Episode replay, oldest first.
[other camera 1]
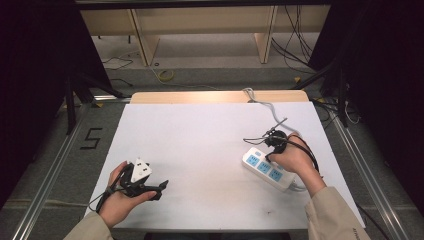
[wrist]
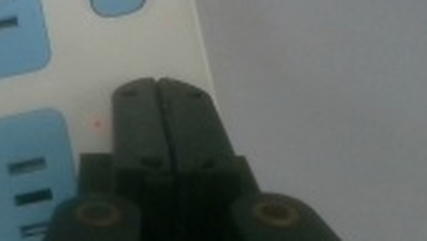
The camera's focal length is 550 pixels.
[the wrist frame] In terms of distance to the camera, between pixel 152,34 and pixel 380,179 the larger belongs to pixel 380,179.
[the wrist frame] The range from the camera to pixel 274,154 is 5.8 inches.
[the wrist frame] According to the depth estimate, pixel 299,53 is 5.8 inches from the camera.
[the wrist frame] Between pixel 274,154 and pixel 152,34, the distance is 2.0 inches.
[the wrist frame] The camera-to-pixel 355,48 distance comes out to 6.0 inches.
